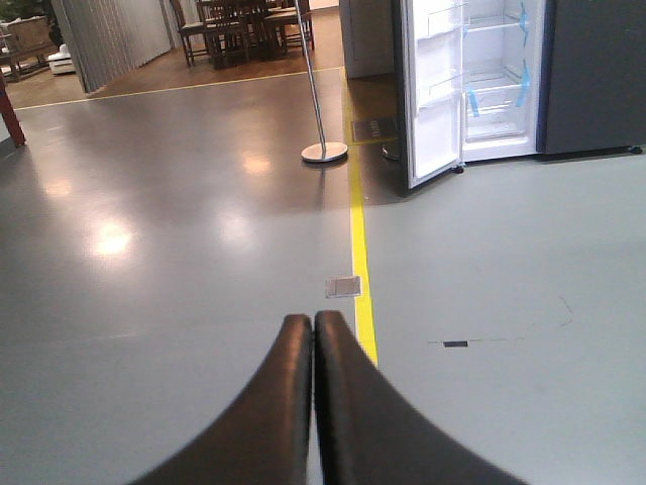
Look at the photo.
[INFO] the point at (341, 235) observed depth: 7 feet
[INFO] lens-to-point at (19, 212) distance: 9 feet
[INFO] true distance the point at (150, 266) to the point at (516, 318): 5 feet
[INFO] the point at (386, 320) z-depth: 5 feet
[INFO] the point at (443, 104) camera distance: 7 feet
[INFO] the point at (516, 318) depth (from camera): 5 feet
